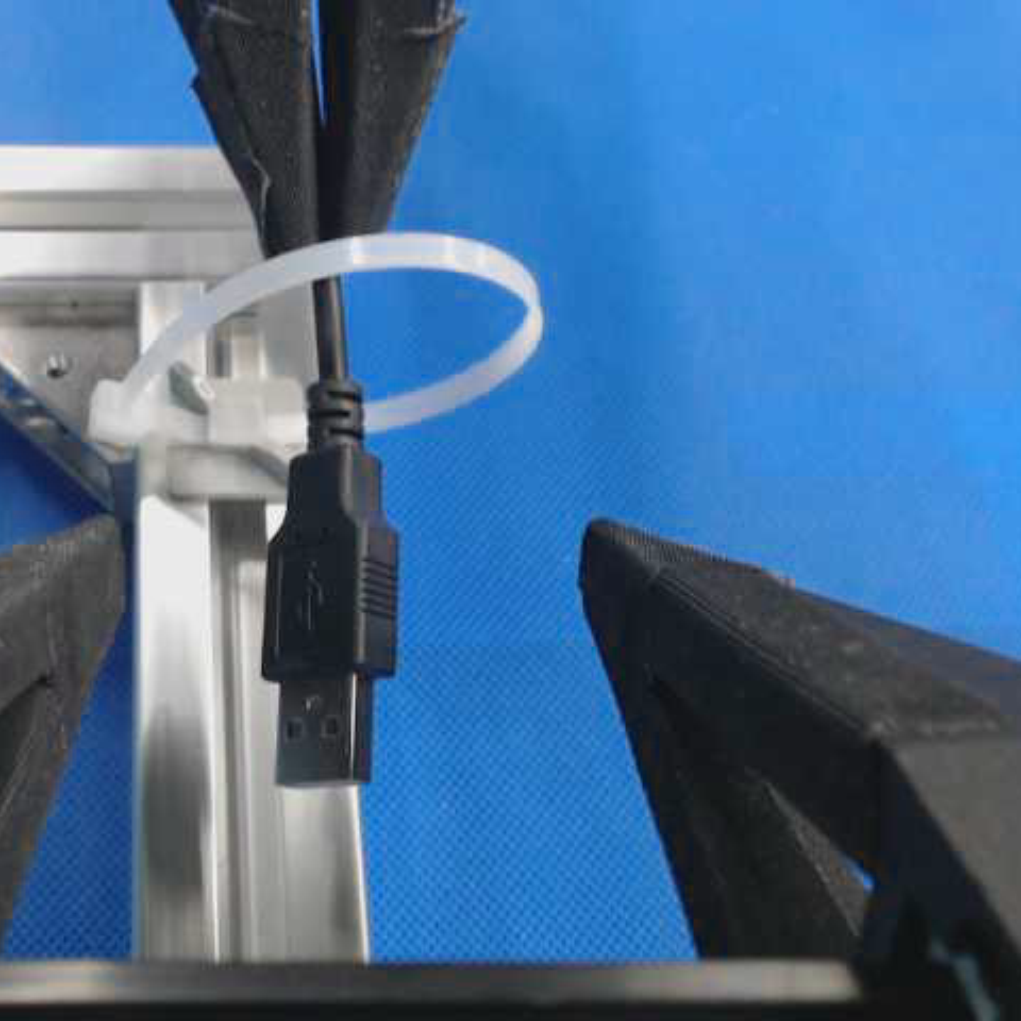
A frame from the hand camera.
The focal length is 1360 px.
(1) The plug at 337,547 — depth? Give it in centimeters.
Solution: 16.1 cm
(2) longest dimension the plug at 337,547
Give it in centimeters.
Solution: 5.0 cm
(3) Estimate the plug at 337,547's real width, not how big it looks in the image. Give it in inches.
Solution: 0.6 in
